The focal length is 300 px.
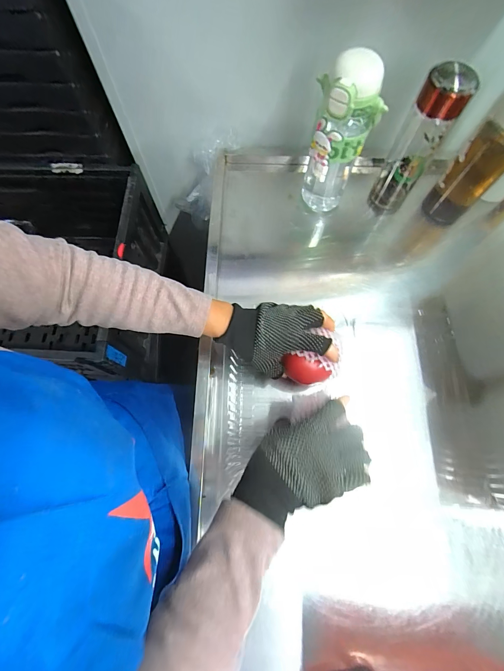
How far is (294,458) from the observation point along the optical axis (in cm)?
29.3

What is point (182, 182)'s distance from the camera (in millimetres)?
699

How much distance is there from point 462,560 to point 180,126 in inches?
32.47

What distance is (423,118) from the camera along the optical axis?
16.92 inches

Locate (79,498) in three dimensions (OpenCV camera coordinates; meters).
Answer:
(-0.103, 0.098, 0.179)

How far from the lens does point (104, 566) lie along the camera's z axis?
18.7 cm

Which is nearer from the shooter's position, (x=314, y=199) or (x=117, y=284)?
(x=117, y=284)

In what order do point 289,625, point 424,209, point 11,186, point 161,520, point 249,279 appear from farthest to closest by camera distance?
point 249,279, point 11,186, point 424,209, point 289,625, point 161,520

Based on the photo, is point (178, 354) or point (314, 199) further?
point (178, 354)

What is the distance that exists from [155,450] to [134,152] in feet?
2.072

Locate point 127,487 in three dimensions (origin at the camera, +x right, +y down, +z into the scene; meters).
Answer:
(-0.086, 0.106, 0.207)

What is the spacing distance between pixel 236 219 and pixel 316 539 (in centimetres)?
55.6

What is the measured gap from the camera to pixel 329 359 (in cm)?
38.3

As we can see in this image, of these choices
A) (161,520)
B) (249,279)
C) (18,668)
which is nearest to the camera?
(18,668)

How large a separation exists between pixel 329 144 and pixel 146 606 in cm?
53.7

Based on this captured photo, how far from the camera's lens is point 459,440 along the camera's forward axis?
43.7cm

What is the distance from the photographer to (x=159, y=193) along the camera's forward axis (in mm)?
728

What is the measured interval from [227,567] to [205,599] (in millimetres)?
27

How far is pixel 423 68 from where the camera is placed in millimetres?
499

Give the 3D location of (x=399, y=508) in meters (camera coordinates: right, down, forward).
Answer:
(0.208, 0.245, 0.421)

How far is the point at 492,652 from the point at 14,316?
651mm

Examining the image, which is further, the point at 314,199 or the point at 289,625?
the point at 314,199

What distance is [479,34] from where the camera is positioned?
1.452 feet
